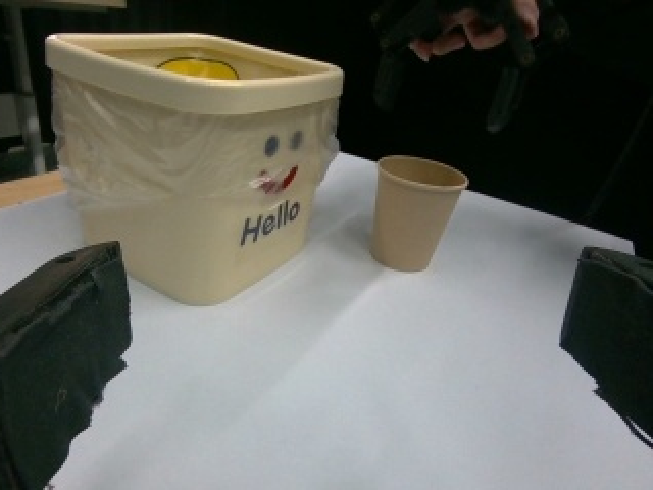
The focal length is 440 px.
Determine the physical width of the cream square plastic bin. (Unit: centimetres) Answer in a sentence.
My estimate is 18.8 cm.
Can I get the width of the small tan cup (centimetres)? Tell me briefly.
Best guess: 5.8 cm.
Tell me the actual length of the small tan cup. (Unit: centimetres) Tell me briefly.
9.9 cm or so.
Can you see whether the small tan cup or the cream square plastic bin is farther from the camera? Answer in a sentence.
I'd go with the small tan cup.
